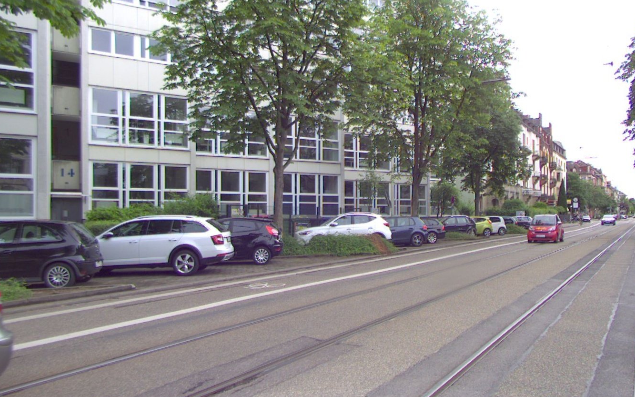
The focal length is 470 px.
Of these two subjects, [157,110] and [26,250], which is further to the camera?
[157,110]

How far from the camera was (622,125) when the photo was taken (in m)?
36.4

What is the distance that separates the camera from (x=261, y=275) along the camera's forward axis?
36.1 ft

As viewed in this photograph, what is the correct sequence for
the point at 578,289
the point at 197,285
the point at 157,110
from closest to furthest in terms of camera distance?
the point at 578,289
the point at 197,285
the point at 157,110

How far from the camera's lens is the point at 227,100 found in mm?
15945

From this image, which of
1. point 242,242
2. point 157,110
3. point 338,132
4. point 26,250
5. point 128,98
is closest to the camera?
point 26,250

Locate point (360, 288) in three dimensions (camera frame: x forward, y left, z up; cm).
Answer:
(879, -81, -163)

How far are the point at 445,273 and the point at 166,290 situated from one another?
6109 millimetres

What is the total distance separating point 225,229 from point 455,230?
19.4 m

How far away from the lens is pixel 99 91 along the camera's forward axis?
26822 millimetres

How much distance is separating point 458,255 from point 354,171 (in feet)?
77.9

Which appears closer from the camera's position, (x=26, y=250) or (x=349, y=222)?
(x=26, y=250)

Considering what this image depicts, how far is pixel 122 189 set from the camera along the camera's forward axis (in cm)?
2513

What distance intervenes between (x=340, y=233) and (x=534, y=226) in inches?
529

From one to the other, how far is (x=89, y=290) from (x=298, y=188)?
26554mm

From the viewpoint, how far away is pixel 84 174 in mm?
24194

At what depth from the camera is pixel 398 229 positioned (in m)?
22.8

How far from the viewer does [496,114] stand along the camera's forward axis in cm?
3663

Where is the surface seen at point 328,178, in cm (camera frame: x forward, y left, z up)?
(3472, -82, 140)

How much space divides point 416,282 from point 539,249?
1041 centimetres

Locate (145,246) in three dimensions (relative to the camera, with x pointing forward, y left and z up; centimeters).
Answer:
(1198, 439, -117)

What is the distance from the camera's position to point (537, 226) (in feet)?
83.9

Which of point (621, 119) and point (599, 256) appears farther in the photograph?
point (621, 119)
